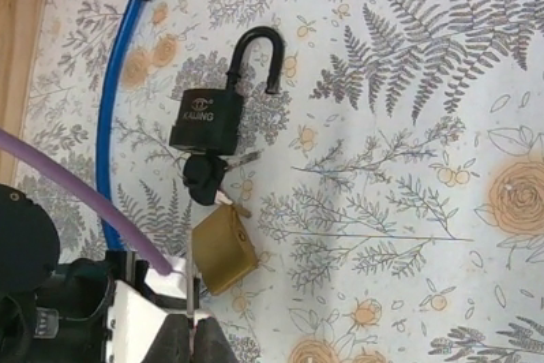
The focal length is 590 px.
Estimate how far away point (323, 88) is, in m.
0.419
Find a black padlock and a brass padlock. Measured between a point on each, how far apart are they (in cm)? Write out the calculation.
Black padlock: pixel (206, 131), depth ≈ 45.4 cm
Brass padlock: pixel (222, 247), depth ≈ 44.4 cm
Offset in the image plane ≈ 9.0 cm
Depth offset = 45.4 - 44.4 = 1.0 cm
Distance = sqrt(offset in the image plane^2 + depth offset^2) = sqrt(9.0^2 + 1.0^2) = 9.1 cm
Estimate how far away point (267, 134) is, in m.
0.448
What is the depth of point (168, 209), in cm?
51.3
